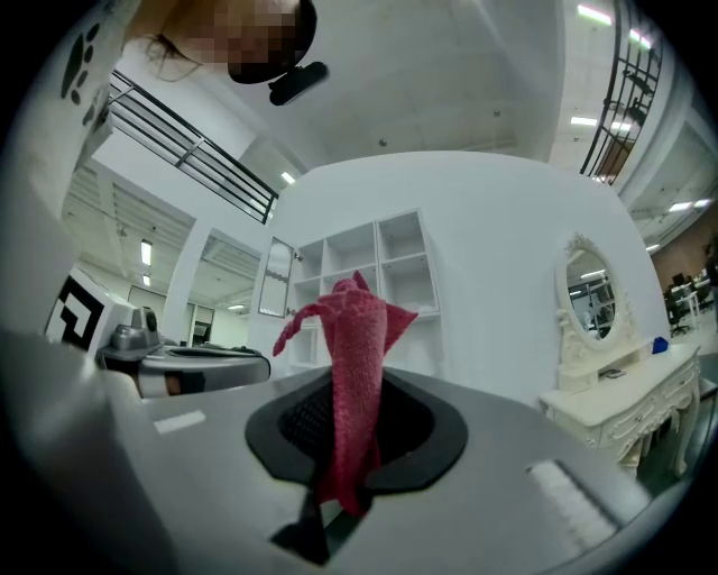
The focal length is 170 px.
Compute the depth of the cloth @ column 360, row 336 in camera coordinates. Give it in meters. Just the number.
0.086

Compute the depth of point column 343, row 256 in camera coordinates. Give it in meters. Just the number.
1.359

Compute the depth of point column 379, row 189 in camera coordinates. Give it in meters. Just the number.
1.463

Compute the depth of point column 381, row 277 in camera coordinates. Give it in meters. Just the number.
0.906

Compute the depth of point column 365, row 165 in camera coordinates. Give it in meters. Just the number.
1.721

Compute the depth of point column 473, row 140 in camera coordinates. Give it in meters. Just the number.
3.025

